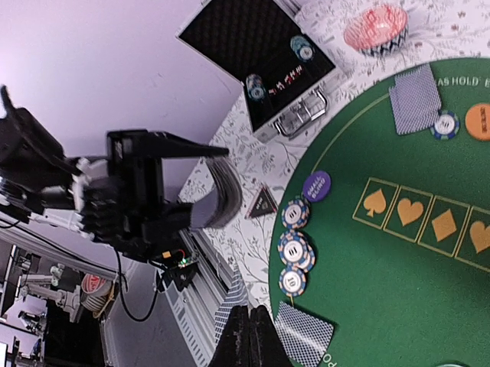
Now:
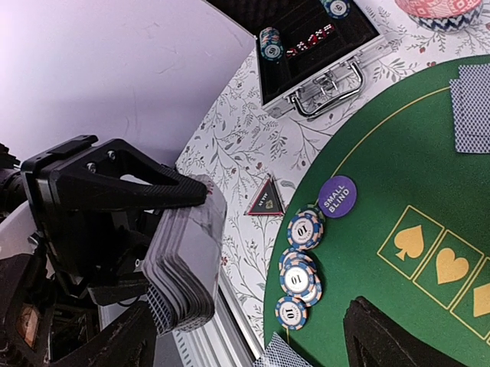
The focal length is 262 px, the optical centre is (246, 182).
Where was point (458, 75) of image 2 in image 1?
[394, 83]
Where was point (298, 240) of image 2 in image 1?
[291, 221]
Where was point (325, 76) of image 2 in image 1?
[299, 104]
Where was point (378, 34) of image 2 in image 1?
[335, 66]
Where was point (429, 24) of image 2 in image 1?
[370, 53]
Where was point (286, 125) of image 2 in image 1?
[273, 147]
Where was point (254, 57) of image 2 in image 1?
[242, 100]
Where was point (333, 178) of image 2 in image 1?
[312, 174]
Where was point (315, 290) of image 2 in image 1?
[309, 257]
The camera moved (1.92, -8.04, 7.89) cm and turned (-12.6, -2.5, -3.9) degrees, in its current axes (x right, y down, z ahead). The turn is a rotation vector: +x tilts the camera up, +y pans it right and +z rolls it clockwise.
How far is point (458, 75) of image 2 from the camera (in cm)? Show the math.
In image 1: (394, 83)
Lens distortion: too large to triangulate
Depth ≈ 19.9 cm
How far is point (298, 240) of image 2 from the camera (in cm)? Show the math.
In image 1: (291, 221)
Lens distortion: small
Without the rotation = (291, 221) rotated by (12.6, 2.5, 3.9) degrees = (302, 167)
Disparity in y = 167 - 240 = -73 px
Pixels from centre = 167 - 182 = -15 px
Depth = (focal length × move down - pixels from centre × move ahead) / disparity = (262 × (-8.04) - (-15) × 7.89) / (-73) = (-2106.48 - (-118.35)) / (-73) = -1988.13 / (-73) = 27.2 cm
